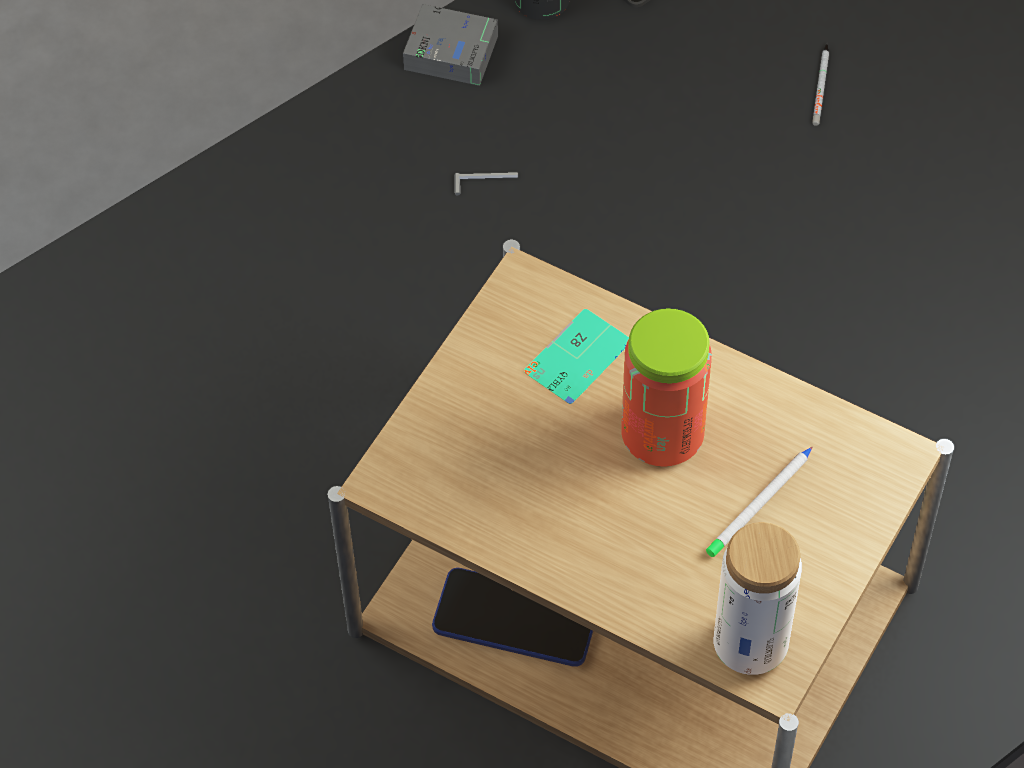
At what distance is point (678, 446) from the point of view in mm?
2122

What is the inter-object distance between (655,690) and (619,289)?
45.0 cm

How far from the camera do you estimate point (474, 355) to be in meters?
2.22

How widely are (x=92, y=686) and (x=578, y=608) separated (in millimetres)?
509

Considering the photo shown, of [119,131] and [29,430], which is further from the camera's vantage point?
[119,131]

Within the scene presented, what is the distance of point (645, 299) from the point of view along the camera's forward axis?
254.9cm

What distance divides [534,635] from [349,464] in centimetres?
26.4

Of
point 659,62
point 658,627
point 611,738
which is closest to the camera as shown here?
point 658,627

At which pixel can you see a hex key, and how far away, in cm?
(480, 176), 262.9 cm

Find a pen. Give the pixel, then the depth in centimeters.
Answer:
[758,502], 212.2 centimeters

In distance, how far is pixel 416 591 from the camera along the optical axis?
2.36 m

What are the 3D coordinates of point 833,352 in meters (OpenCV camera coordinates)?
(0.316, -0.031, 2.512)

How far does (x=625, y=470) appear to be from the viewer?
7.058 ft

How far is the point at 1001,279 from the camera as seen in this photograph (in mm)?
2556

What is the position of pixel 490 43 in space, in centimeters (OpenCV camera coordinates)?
(-2.3, -36.0, 270.4)

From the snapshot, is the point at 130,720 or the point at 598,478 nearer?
the point at 598,478

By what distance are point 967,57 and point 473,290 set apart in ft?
1.97

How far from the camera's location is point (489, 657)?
232.2cm

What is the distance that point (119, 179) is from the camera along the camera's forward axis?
3538 mm
